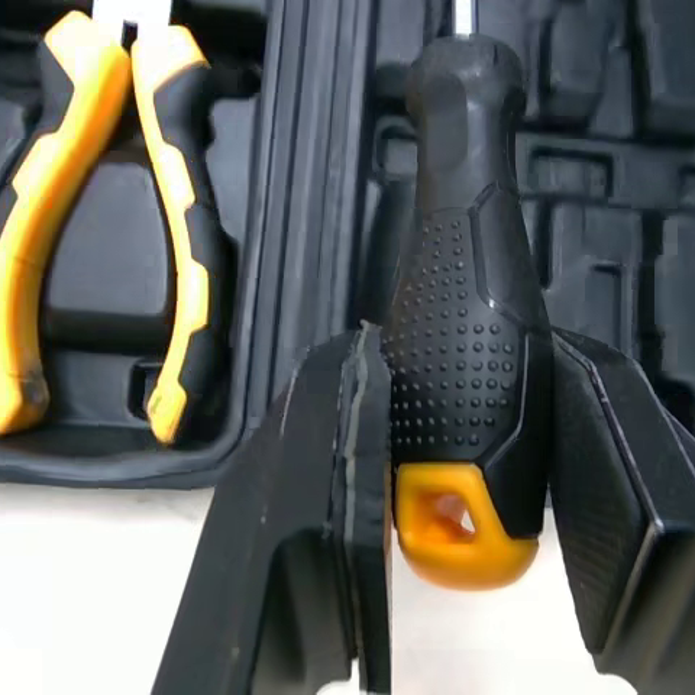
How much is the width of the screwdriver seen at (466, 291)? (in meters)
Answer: 0.023 m
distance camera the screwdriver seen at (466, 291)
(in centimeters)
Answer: 8.1 cm
